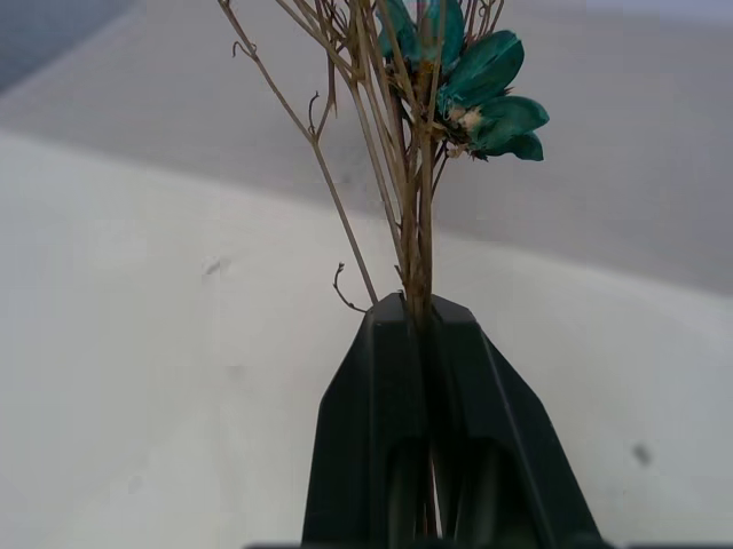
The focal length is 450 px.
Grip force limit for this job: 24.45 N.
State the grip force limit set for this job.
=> The grip force limit is 24.45 N.
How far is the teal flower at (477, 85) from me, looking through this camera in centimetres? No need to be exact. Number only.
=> 10
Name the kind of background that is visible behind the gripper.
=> A plain, pale surface with a few marks
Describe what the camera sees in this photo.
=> A black gripper reaches up from the bottom of the view, with a bunch of thin, dry brown stems at its tips. Teal petals or pods are attached near the top of the stems. Behind them is a plain pale surface with a few dark marks and a broad grey shadow across its upper part.
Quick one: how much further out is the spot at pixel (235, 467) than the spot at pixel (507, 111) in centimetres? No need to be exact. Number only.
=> 10
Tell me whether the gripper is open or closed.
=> The gripper is closed around the dry stems.
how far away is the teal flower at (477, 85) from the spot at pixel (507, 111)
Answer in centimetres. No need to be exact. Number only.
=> 1
